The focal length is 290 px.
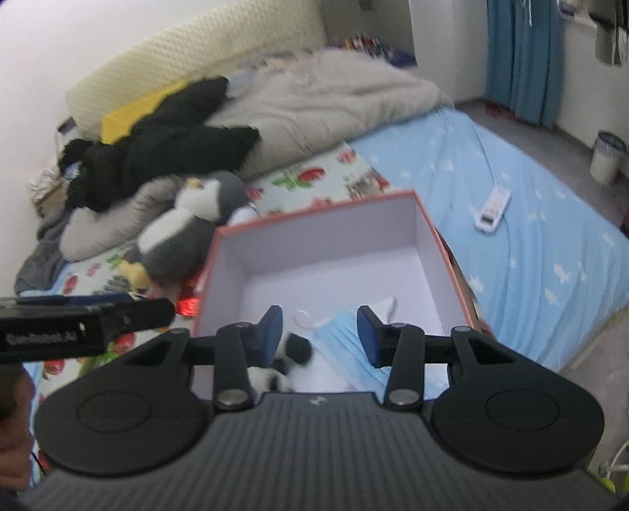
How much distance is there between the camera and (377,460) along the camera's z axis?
0.04m

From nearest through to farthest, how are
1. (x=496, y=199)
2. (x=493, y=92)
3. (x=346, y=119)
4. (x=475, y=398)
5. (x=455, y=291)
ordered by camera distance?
(x=475, y=398) → (x=455, y=291) → (x=496, y=199) → (x=346, y=119) → (x=493, y=92)

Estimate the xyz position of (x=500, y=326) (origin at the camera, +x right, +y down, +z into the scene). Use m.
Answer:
(0.255, 0.118, 0.342)

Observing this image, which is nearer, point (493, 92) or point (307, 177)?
point (307, 177)

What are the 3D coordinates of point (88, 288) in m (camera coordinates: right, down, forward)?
(-0.608, 0.120, 0.585)

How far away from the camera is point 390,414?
5.0cm

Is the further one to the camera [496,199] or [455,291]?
[496,199]

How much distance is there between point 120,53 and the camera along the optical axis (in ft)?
4.20

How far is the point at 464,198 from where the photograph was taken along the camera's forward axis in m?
0.53

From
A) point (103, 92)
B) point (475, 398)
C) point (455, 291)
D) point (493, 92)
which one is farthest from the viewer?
point (493, 92)

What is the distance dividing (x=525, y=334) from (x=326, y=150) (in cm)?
63.2

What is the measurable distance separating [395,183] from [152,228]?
0.51m

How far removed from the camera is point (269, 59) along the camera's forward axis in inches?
45.43

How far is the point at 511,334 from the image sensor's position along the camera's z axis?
12.90 inches

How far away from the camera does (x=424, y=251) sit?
0.42m

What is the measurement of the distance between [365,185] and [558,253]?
424 mm

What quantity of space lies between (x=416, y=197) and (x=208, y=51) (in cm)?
178.5

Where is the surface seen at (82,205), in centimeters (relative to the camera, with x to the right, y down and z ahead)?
(-84.9, -13.4, 78.3)

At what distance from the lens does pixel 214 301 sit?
383 mm

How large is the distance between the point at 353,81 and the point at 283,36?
3.510 ft

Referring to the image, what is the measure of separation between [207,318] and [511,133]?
7.007 feet

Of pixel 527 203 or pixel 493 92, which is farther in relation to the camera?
pixel 493 92

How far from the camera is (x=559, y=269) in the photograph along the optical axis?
0.37m
